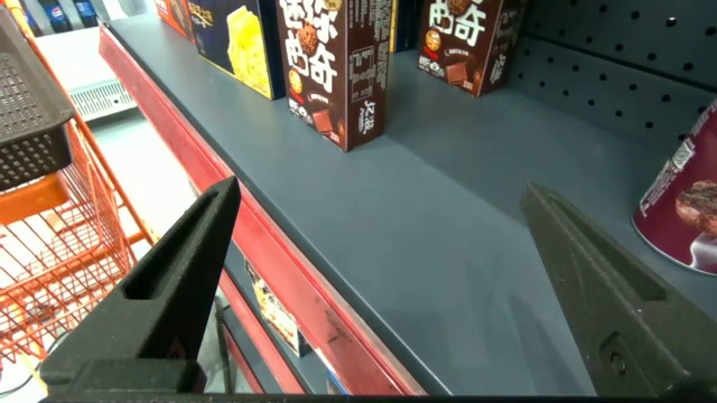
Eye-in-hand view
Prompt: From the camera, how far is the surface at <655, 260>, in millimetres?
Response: 241

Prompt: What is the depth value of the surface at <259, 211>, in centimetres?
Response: 29.4

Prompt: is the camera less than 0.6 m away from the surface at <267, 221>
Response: Yes.

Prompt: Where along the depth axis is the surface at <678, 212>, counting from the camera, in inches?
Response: 9.0

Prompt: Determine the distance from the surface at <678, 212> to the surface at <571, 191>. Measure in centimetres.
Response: 7.0

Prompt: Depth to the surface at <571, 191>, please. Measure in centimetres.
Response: 28.8

